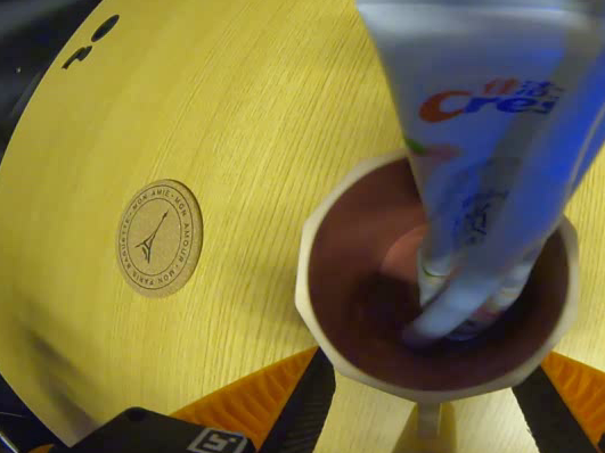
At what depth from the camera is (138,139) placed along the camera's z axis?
299 millimetres

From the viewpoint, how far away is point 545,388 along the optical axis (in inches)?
3.60

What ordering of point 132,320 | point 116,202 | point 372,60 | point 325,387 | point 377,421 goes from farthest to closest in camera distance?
1. point 116,202
2. point 132,320
3. point 372,60
4. point 377,421
5. point 325,387

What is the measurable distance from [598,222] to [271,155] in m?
0.205

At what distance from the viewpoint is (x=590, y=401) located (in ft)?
0.240

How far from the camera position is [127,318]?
10.52 inches

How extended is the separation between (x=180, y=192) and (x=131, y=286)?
3.71 inches

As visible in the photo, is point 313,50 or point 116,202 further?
point 116,202

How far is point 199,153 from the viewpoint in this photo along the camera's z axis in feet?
0.867

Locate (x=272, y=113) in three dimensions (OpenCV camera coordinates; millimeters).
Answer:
(-24, -87, 246)

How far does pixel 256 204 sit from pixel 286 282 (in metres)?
0.059

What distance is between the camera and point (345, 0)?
0.248m

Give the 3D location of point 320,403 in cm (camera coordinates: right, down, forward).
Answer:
(0.2, 7.8, 12.9)

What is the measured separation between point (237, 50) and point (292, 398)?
288 millimetres

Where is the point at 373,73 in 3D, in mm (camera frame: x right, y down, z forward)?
(42, -116, 223)

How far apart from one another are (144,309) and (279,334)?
0.120 meters

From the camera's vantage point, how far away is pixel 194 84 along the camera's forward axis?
0.287 m

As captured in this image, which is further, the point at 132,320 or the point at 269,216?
the point at 132,320

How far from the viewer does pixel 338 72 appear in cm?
23.3

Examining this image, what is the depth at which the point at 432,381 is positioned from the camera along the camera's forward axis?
0.306 ft

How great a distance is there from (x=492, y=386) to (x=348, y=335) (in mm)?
48

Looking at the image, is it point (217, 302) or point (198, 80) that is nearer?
point (217, 302)

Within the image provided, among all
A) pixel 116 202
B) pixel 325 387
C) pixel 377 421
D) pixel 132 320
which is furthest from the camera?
pixel 116 202
